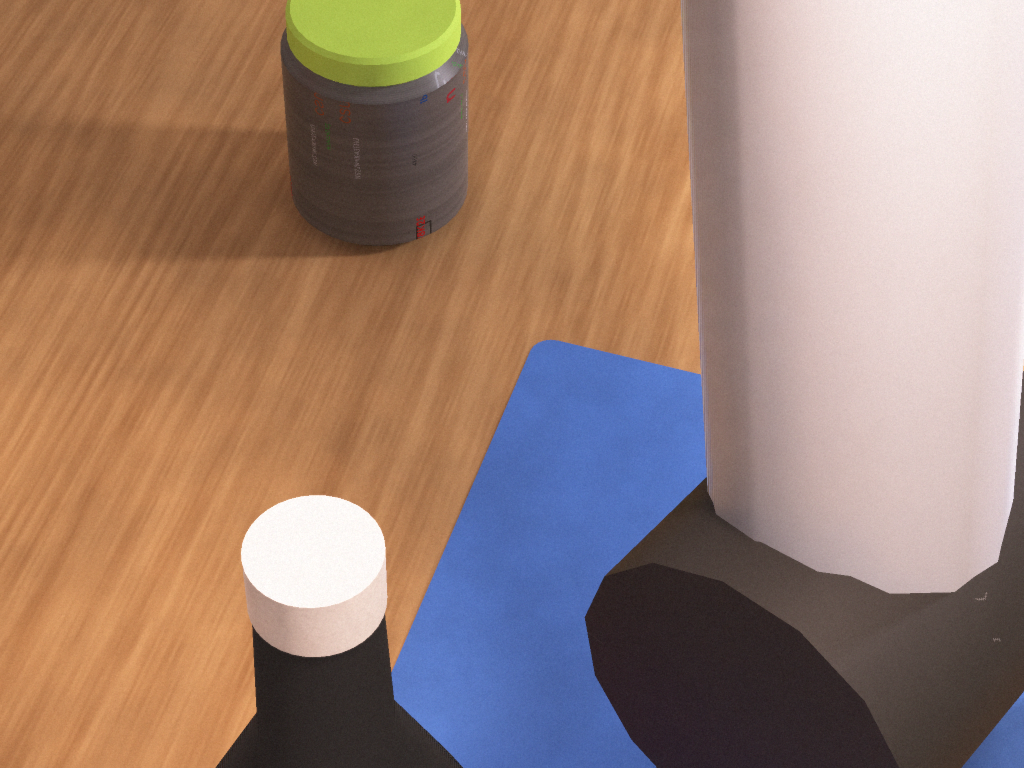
How far into the scene is the jar seen at (376, 116), counting from the camera?
Answer: 889 mm
Is point (975, 348) more than 1000 mm from where the picture was taken? Write 1 for yes and 0 for no.
Answer: 0
depth check: point (461, 105) vs point (969, 621), which is farther
Answer: point (461, 105)
From where this photo was taken, how far away is point (311, 196)?
Answer: 937 mm
Between point (830, 546) and the jar seen at (376, 116), how far is it?
Answer: 426 mm
closer to camera: point (830, 546) or point (415, 115)?
Answer: point (830, 546)
Under 500 mm from the camera, point (612, 253)? Write 1 for yes and 0 for no.
Answer: 0
